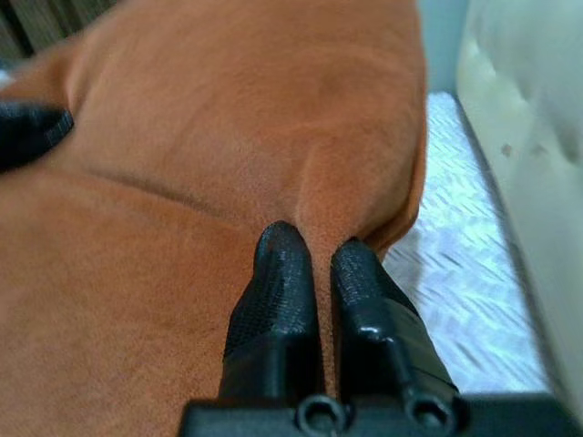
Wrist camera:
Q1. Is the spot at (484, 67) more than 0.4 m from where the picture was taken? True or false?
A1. true

